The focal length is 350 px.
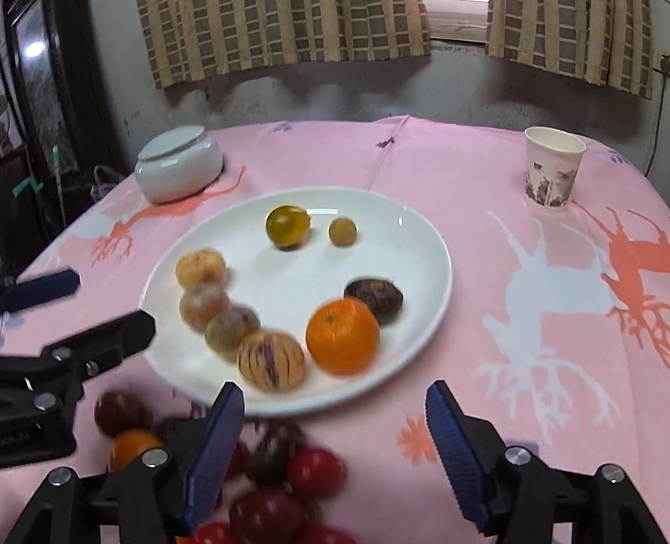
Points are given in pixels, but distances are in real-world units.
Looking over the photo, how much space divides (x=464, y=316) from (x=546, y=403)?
0.092 metres

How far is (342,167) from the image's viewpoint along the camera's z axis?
0.452 m

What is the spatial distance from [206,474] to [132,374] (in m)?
0.221

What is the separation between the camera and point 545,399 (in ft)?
0.623

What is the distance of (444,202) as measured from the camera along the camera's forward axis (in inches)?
14.60

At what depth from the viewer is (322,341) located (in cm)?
20.5

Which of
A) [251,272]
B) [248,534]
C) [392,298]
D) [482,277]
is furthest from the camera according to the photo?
[251,272]

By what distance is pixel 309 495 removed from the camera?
157mm

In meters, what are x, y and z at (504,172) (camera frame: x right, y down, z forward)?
(0.219, -0.134, 0.408)

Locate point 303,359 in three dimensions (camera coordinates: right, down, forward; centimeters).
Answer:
(-2.0, 5.3, 20.9)

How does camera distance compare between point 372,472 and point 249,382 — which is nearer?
point 372,472

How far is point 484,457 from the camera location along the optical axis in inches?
2.88

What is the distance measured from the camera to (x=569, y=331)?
0.223 m

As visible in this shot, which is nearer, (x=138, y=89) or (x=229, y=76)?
(x=229, y=76)

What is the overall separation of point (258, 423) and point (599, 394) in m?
0.235

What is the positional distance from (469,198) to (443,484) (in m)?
0.304

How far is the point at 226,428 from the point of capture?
9.7 cm

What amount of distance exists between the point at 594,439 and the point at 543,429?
0.039 m

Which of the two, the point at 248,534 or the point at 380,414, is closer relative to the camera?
the point at 248,534

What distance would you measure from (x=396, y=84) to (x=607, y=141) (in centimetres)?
67.1

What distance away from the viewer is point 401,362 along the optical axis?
0.633 feet

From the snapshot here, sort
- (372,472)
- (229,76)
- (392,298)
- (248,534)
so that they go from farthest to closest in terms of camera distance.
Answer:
(229,76) → (392,298) → (372,472) → (248,534)

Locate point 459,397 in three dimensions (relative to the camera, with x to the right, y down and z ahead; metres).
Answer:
(0.080, 0.080, 0.206)
